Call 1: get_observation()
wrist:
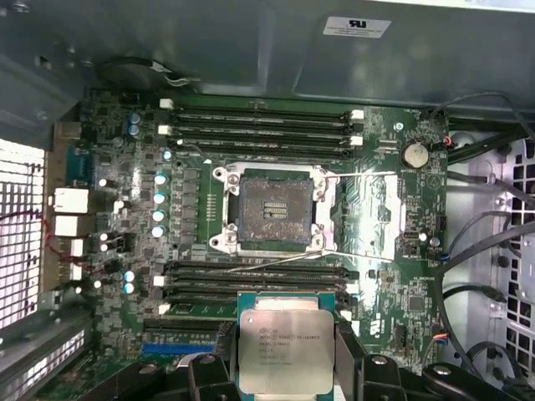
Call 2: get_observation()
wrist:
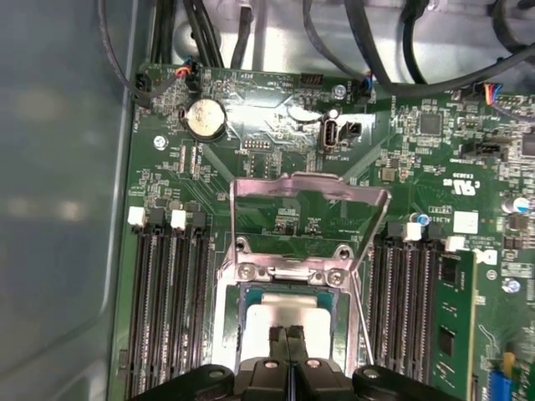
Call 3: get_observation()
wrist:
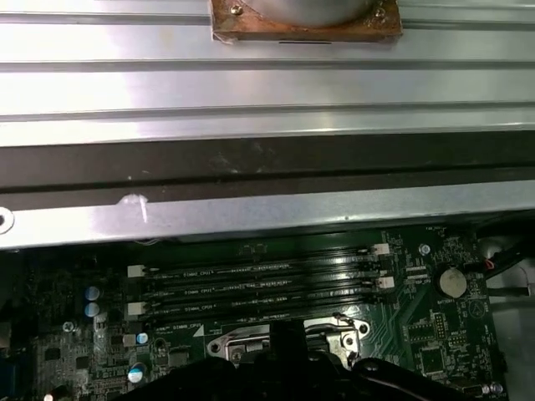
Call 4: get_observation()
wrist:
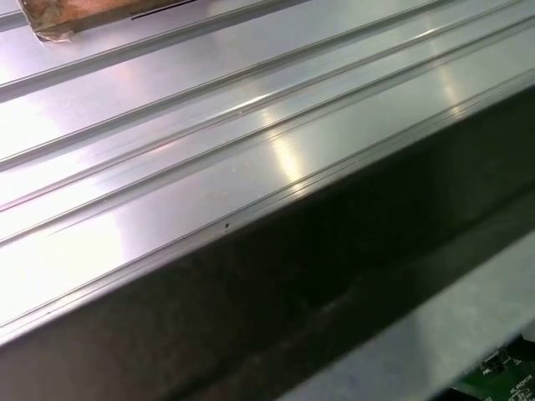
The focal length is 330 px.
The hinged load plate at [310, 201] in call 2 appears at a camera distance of 18 cm.
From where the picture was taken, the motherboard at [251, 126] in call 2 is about 18 cm away.
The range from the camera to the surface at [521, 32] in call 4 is 25 cm.
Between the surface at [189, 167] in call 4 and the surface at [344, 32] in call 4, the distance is 15 cm.
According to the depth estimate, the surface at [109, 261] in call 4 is 18 cm from the camera.
